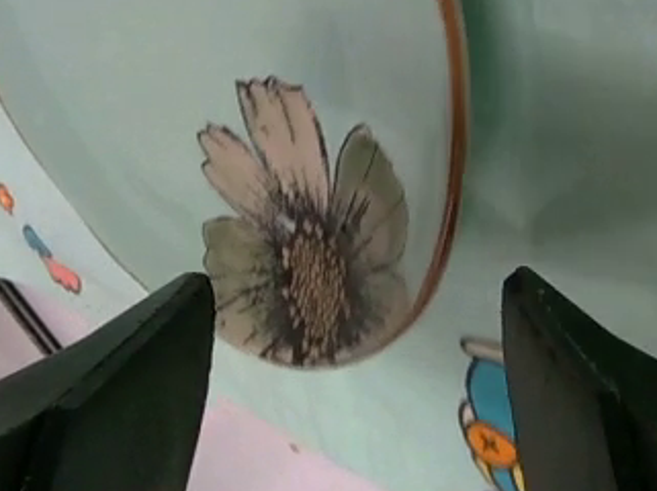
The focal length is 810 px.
Relative to the camera, point (553, 416) sits at a depth of 0.101 m.
The real-world distance between point (308, 174) and point (553, 19) is approximately 0.081 m.
In this image, point (193, 62) is behind point (533, 156) by roughly 0.060 m.
Point (537, 195) and point (193, 62) sit about 0.100 m from each other.
When point (537, 195) and point (553, 19) are compared by camera distance, the farther is point (537, 195).
